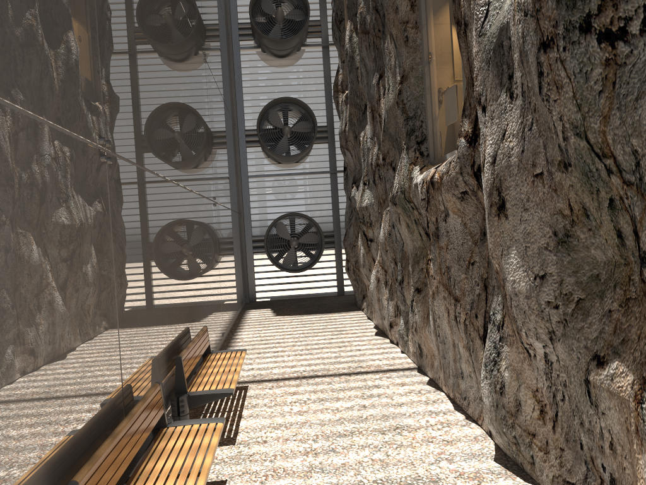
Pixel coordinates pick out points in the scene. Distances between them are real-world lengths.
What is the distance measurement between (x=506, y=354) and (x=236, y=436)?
8.71 ft

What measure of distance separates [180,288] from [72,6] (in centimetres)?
340

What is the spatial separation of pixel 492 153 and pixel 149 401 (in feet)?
10.0

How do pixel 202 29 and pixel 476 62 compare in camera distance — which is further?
pixel 202 29

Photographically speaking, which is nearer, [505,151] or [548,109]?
[548,109]

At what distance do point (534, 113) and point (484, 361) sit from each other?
201cm

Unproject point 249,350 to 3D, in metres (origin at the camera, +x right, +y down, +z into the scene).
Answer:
(-1.21, 1.79, 9.23)

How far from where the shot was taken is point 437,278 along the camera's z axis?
19.2ft

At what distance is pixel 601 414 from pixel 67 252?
313cm

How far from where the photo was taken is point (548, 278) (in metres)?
3.57

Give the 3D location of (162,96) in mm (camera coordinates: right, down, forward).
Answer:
(-1683, -1524, 5865)

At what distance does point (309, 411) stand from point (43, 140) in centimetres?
406

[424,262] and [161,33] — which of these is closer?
[161,33]

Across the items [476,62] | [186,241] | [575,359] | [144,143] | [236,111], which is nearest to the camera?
[575,359]

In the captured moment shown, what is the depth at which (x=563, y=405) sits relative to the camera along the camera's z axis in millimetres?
3687

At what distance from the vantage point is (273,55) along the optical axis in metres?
15.9

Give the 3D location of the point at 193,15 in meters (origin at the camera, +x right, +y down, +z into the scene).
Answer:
(-2.01, -3.51, 8.66)

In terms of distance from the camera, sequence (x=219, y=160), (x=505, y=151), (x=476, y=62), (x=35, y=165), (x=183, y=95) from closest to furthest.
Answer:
(x=35, y=165) → (x=505, y=151) → (x=476, y=62) → (x=183, y=95) → (x=219, y=160)

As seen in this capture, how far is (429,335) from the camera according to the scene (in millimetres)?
6670

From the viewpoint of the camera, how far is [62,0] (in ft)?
10.4

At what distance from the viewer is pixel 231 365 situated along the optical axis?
6391 mm

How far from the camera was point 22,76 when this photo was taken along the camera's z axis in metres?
2.62

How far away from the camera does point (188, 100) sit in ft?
25.0
